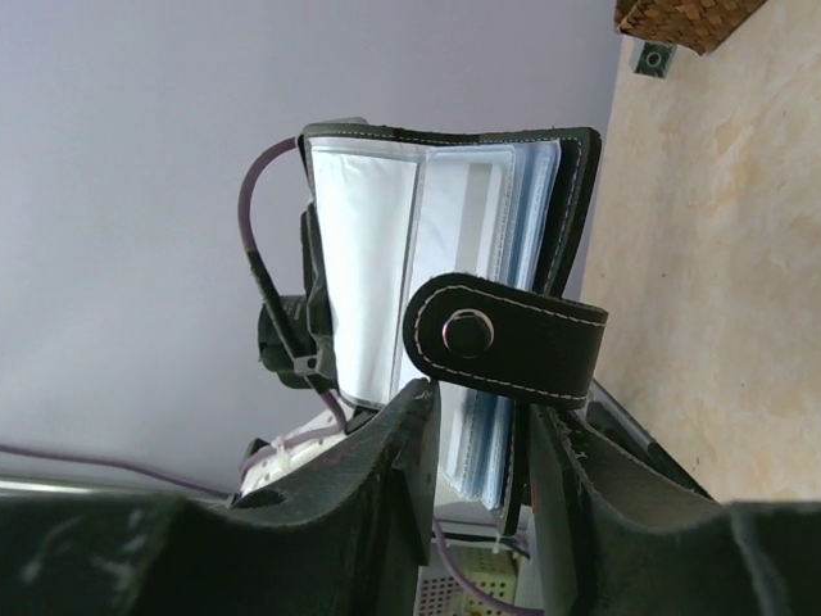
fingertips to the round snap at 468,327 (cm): 3.9
